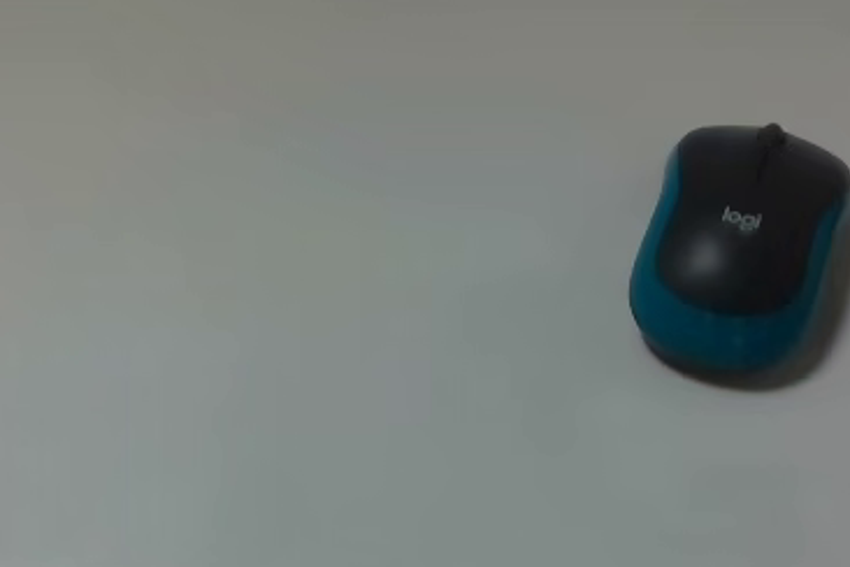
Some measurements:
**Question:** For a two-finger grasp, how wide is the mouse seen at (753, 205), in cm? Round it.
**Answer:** 5 centimeters

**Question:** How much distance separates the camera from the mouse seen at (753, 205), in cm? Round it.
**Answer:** 41 centimeters

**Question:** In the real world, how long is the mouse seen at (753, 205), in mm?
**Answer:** 79 millimeters

